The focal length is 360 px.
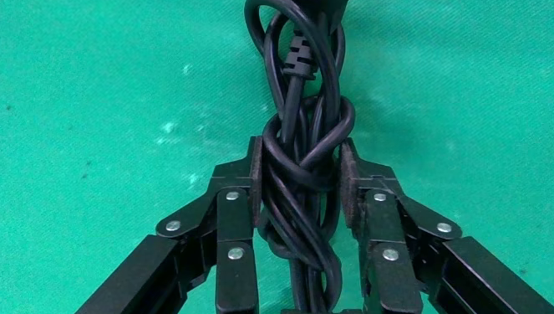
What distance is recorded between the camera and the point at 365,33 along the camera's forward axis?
0.175m

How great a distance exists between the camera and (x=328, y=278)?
155 millimetres

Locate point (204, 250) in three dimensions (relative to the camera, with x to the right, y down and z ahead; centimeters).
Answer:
(-2.3, 2.9, 11.4)

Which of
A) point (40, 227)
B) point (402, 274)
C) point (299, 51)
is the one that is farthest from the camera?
point (40, 227)

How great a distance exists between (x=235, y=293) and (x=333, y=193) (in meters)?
0.087

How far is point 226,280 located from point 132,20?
14.6 cm

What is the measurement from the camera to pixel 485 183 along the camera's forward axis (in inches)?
7.21

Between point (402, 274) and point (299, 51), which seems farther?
point (299, 51)

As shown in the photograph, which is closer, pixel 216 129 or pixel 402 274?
pixel 402 274

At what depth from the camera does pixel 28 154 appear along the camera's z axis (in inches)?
7.67

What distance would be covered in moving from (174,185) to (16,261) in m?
0.103

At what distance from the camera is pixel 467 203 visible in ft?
0.609

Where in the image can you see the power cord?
[300,122]

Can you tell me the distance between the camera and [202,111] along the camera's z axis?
0.186 m

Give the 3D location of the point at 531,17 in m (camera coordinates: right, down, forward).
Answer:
(0.122, -0.067, 0.169)

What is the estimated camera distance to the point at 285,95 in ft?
0.507

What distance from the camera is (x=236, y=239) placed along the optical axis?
101mm

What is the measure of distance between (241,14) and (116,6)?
0.062 meters
